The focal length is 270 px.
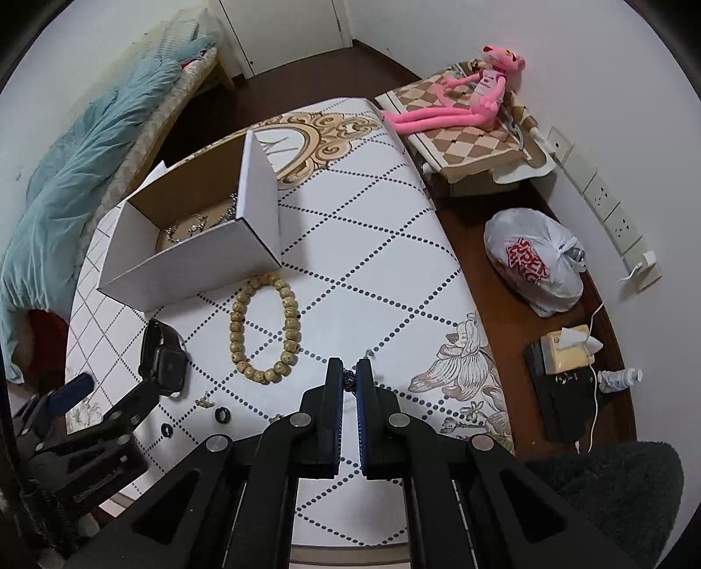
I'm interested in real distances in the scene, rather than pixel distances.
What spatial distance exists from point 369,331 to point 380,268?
0.164 feet

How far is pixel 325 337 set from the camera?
0.19 m

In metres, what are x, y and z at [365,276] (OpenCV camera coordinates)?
(0.013, -0.016, 0.207)

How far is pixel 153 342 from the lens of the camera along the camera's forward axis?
20.8cm

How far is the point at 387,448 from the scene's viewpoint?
6.6 centimetres

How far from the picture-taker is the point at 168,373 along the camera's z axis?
18.3 cm

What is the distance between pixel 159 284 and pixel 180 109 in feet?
3.72

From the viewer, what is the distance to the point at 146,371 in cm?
19.2

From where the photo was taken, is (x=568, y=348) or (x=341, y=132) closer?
(x=341, y=132)

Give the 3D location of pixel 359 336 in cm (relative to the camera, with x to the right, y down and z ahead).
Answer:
(0.8, 2.7, 19.0)

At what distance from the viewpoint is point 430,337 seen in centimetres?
18.0

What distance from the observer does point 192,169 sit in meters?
0.22

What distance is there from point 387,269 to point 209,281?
0.15 meters

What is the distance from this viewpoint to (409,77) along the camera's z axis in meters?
1.07

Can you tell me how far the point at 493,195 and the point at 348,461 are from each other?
2.782 feet

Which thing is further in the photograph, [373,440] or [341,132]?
[341,132]

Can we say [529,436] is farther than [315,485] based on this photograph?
Yes
